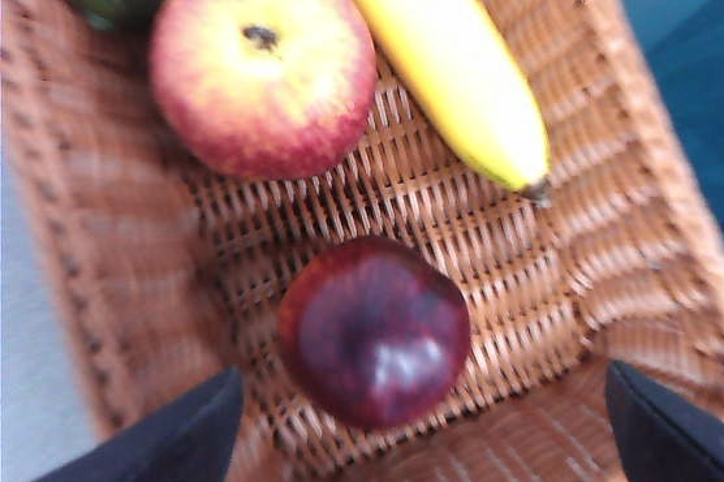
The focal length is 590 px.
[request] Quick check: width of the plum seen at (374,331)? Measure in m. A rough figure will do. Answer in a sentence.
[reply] The width across the plum seen at (374,331) works out to 0.06 m.
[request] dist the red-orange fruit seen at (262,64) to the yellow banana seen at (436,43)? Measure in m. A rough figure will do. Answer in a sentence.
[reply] The estimated distance from the yellow banana seen at (436,43) to the red-orange fruit seen at (262,64) is 0.07 m.
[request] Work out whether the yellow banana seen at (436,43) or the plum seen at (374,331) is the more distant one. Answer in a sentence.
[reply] Of the two, the yellow banana seen at (436,43) and the plum seen at (374,331), the farther is the yellow banana.
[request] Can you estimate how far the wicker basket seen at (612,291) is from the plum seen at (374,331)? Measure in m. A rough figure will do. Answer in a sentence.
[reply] In the real scene, the plum seen at (374,331) and the wicker basket seen at (612,291) are separated by 0.10 m, point to point.
